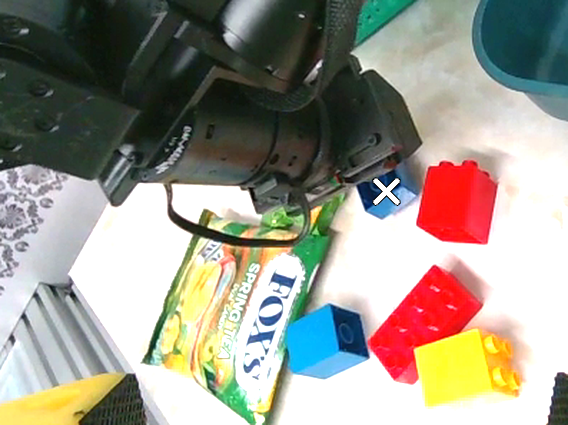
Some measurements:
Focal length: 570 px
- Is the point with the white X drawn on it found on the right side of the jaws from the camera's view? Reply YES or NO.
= YES.
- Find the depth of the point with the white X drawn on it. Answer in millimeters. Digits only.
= 363
